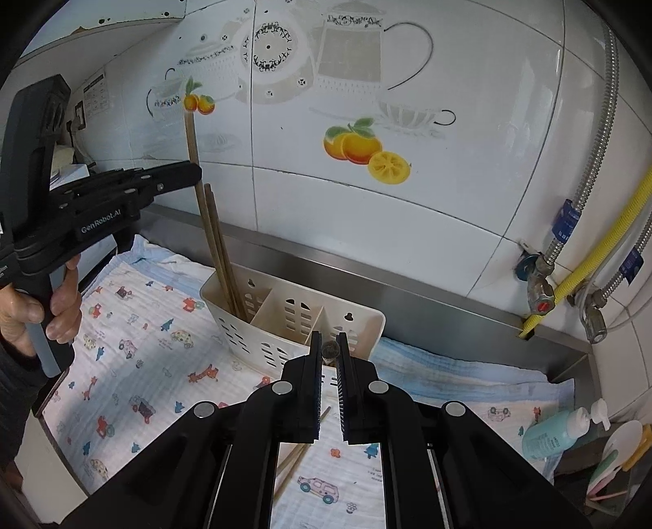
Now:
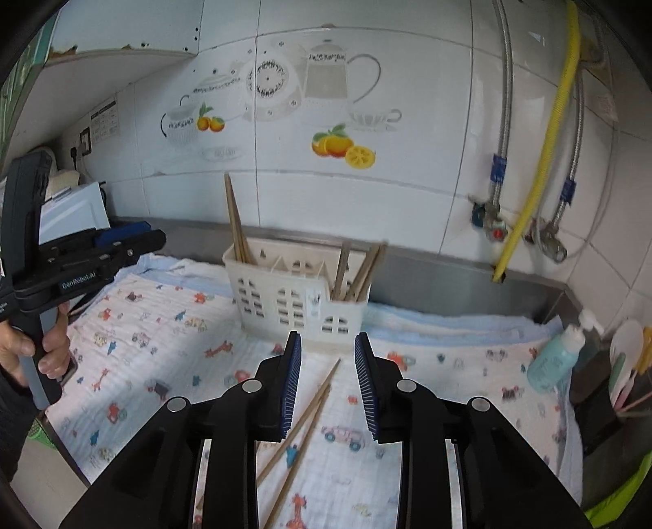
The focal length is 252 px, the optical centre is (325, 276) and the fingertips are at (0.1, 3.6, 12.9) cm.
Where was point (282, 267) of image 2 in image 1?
[273, 303]
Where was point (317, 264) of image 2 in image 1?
[315, 308]
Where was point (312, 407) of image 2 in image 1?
[292, 456]
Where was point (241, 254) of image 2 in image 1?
[227, 281]
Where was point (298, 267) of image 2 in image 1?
[293, 305]
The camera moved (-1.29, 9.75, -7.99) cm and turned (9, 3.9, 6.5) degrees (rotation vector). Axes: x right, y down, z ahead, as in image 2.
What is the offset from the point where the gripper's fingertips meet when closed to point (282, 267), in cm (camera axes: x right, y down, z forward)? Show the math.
In image 1: (273, 303)
Lens distortion: small
Without the rotation = (273, 303) rotated by (-9, -3.9, -6.5) degrees = (259, 352)
Shift in y = 352 - 267 = 85 px
Pixels from centre = 352 - 276 = 76 px
Depth = (focal length · move down - pixels from centre · move ahead) / shift = (252 · 9.75 - 76 · (-7.99)) / 85 = (2457 - (-607.24)) / 85 = 3064.24 / 85 = 36.0 cm
Right of the camera = (x - centre x) · depth / focal length = (282 - 325) · 36.0 / 252 = -6.1 cm
Down from the camera = (y - centre y) · depth / focal length = (267 - 276) · 36.0 / 252 = -1.3 cm
Offset = (right, down, depth) - fingertips = (-6.1, -1.3, 36.0) - (0.1, 3.6, 12.9) = (-6.2, -4.9, 23.1) cm
Is that point where the fingertips would close? no
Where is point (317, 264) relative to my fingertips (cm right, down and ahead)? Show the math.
In image 1: (315, 308)
Lens distortion: small
Without the rotation = (315, 308) rotated by (-9, -3.9, -6.5) degrees = (303, 352)
Shift in y = 352 - 264 = 88 px
Pixels from centre = 352 - 276 = 76 px
Depth = (focal length · move down - pixels from centre · move ahead) / shift = (252 · 9.75 - 76 · (-7.99)) / 88 = (2457 - (-607.24)) / 88 = 3064.24 / 88 = 34.8 cm
Right of the camera = (x - centre x) · depth / focal length = (317 - 325) · 34.8 / 252 = -1.1 cm
Down from the camera = (y - centre y) · depth / focal length = (264 - 276) · 34.8 / 252 = -1.7 cm
Offset = (right, down, depth) - fingertips = (-1.1, -1.7, 34.8) - (0.1, 3.6, 12.9) = (-1.2, -5.3, 21.9) cm
Is that point where the fingertips would close? no
